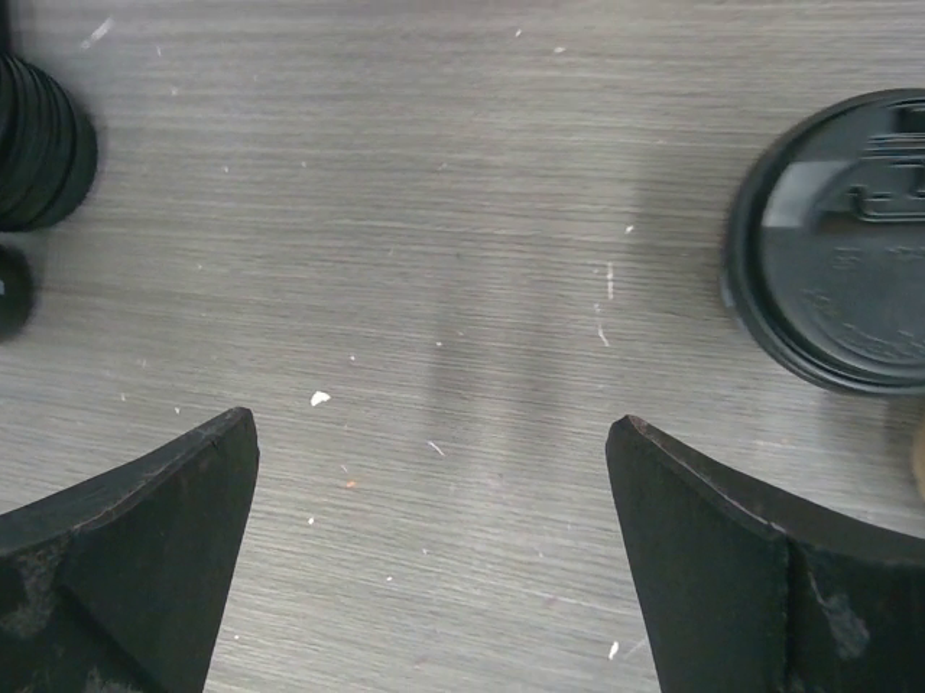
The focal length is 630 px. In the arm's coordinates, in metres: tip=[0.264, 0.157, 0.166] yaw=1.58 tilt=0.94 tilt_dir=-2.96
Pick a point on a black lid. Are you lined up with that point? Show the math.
Black lid: at (895, 259)
Spot straight below the gripper: (510, 407)
Gap right in the picture ≈ 0.121 m
Gap up in the picture ≈ 0.046 m
Picture right, in the arm's axes = (cos(yaw), sin(yaw)) = (cos(1.58), sin(1.58)) = (-0.009, 1.000)
Picture up, in the arm's axes = (-sin(yaw), cos(yaw)) = (-1.000, -0.009)
Move = gap right × picture right + gap up × picture up = 0.121 × (-0.009, 1.000) + 0.046 × (-1.000, -0.009) = (-0.047, 0.121) m
New position = tip + move = (0.264, 0.157) + (-0.047, 0.121) = (0.217, 0.278) m
Length of the move = √((-0.047)² + 0.121²) = 0.130 m
Lined up (within 0.02 m)? 0.130 ≥ 0.02, so no
